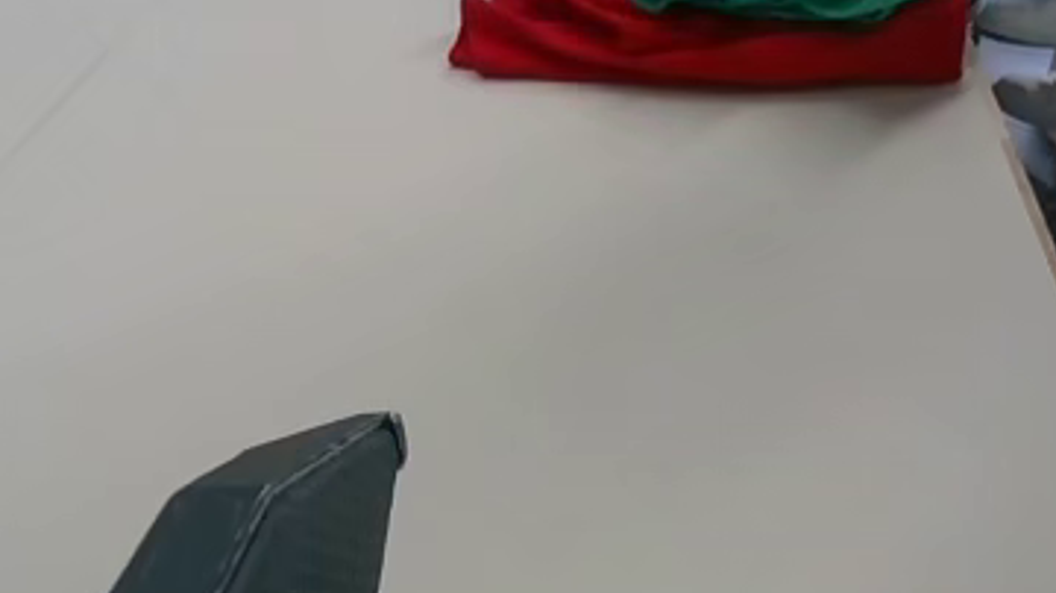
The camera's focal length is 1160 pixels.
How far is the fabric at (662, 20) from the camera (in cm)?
50.7
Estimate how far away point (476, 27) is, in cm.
51.5
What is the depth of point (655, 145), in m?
0.461
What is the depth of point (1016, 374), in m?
0.357
